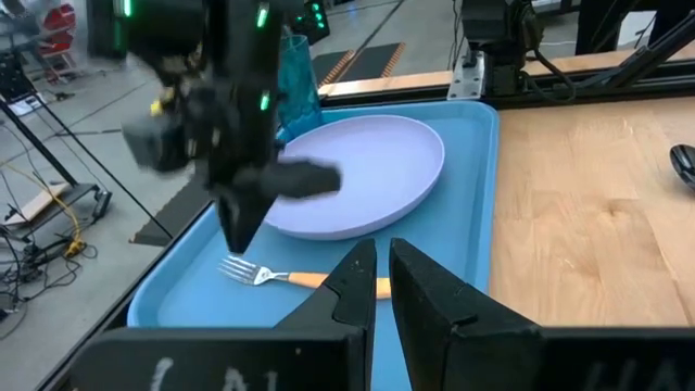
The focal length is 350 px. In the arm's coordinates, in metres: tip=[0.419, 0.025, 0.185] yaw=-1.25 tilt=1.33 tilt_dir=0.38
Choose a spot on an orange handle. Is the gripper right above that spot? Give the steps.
Orange handle: pixel (307, 280)
Spot straight below the gripper: below the picture
Offset right in the picture ≈ -0.095 m
Offset up in the picture ≈ 0.167 m
Picture right, in the arm's axes = (cos(yaw), sin(yaw)) = (cos(-1.25), sin(-1.25)) = (0.315, -0.949)
Picture up, in the arm's axes = (-sin(yaw), cos(yaw)) = (0.949, 0.315)
Move = offset right * picture right + offset up * picture up = -0.095 * (0.315, -0.949) + 0.167 * (0.949, 0.315) = (0.129, 0.143) m
Target = tip + move = (0.419, 0.025) + (0.129, 0.143) = (0.548, 0.168) m
Length of the move = sqrt(0.129^2 + 0.143^2) = 0.193 m
Lined up (within 0.02 m)? 0.193 >= 0.02, so no
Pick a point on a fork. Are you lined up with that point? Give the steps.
Fork: pixel (244, 272)
Spot straight below the gripper: below the picture
Offset right in the picture ≈ -0.175 m
Offset up in the picture ≈ 0.200 m
Picture right, in the arm's axes = (cos(yaw), sin(yaw)) = (cos(-1.25), sin(-1.25)) = (0.315, -0.949)
Picture up, in the arm's axes = (-sin(yaw), cos(yaw)) = (0.949, 0.315)
Move = offset right * picture right + offset up * picture up = -0.175 * (0.315, -0.949) + 0.200 * (0.949, 0.315) = (0.135, 0.229) m
Target = tip + move = (0.419, 0.025) + (0.135, 0.229) = (0.554, 0.254) m
Length of the move = sqrt(0.135^2 + 0.229^2) = 0.266 m
Lined up (within 0.02 m)? 0.266 >= 0.02, so no
